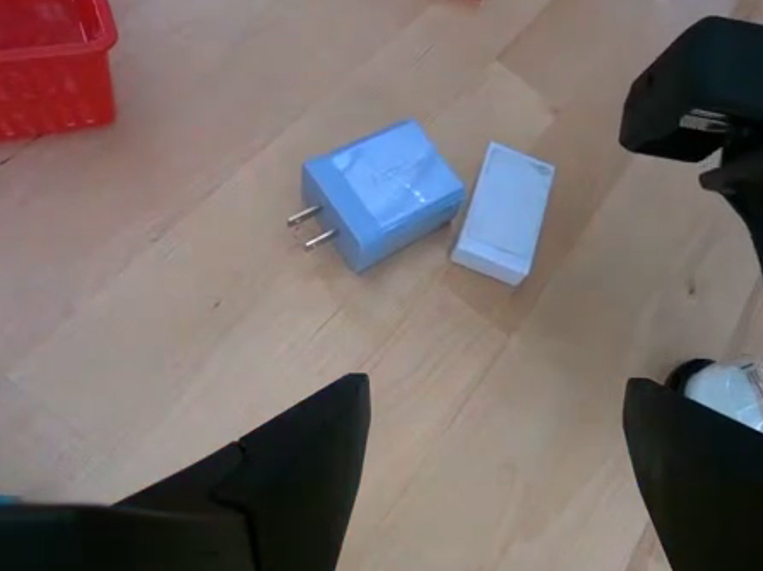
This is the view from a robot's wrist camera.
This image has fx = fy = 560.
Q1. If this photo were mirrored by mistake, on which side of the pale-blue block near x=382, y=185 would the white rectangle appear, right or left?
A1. Left

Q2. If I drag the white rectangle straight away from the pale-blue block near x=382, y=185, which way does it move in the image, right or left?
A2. Right

